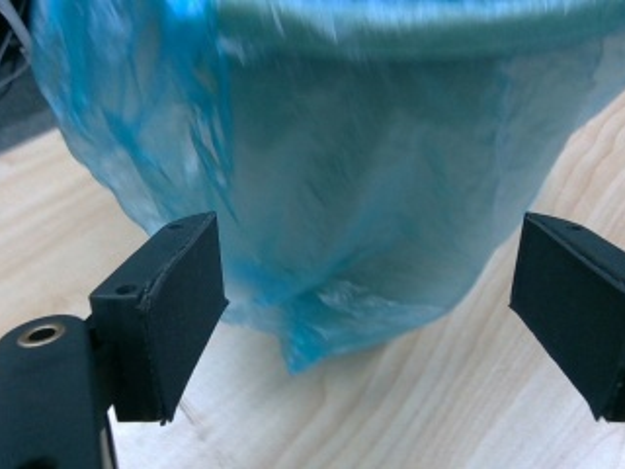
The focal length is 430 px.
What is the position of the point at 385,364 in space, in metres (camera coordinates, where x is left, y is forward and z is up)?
(-0.043, 0.245, -0.076)

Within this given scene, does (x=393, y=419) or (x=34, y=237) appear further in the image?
(x=34, y=237)

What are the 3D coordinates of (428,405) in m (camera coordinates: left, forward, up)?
(-0.064, 0.230, -0.094)

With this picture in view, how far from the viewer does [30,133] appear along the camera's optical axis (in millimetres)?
1474

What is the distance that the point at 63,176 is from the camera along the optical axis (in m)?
0.361

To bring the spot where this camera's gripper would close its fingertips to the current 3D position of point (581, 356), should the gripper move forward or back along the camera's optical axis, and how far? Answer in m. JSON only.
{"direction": "back", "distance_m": 0.033}

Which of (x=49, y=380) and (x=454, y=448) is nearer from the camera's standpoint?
(x=49, y=380)

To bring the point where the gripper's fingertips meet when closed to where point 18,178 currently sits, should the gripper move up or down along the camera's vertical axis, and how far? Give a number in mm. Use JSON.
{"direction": "up", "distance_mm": 48}

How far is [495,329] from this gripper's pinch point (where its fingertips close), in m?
0.181

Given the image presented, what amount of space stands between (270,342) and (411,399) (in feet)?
0.290

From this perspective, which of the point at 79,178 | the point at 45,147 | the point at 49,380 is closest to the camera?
the point at 49,380

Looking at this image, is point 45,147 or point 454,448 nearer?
point 454,448

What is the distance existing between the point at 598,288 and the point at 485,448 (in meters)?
0.179

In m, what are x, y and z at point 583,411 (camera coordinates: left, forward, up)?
(-0.147, 0.221, -0.096)

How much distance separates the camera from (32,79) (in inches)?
65.85

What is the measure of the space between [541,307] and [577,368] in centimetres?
1.5

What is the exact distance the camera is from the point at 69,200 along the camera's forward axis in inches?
13.54

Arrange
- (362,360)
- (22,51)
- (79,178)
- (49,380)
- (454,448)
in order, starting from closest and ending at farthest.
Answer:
1. (49,380)
2. (454,448)
3. (362,360)
4. (79,178)
5. (22,51)

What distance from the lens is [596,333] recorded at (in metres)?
0.073

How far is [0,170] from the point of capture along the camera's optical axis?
1.217 ft

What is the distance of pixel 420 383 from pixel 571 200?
19.2 cm

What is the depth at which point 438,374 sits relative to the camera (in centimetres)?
24.0

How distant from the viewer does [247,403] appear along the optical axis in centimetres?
23.8

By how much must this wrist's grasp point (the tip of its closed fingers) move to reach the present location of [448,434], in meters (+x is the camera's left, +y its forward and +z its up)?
(-0.056, 0.109, -0.104)

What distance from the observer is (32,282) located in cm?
29.8

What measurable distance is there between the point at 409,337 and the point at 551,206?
159 mm

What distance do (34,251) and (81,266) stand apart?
42 millimetres
